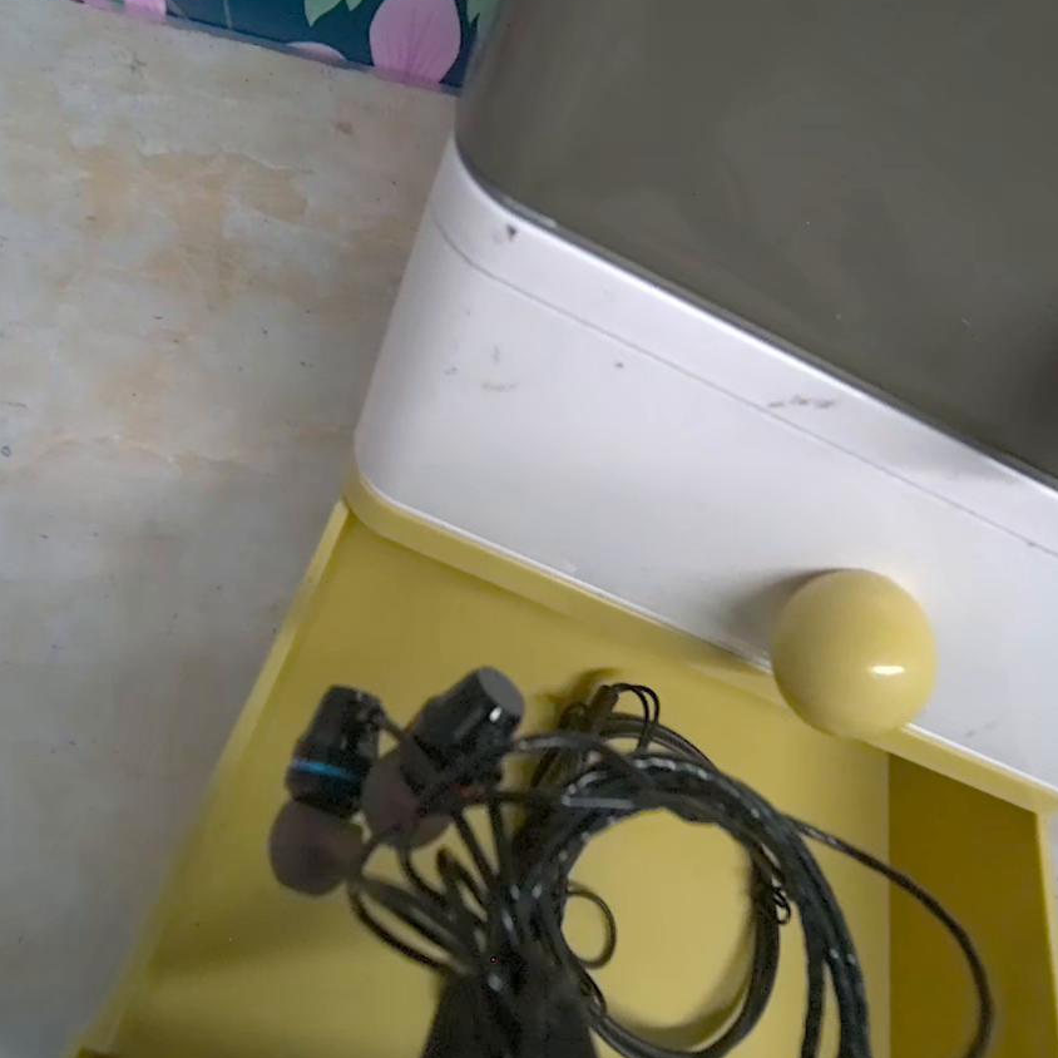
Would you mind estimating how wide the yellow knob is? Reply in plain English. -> 2.7 centimeters
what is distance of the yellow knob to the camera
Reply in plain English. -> 14.6 centimeters from the camera.
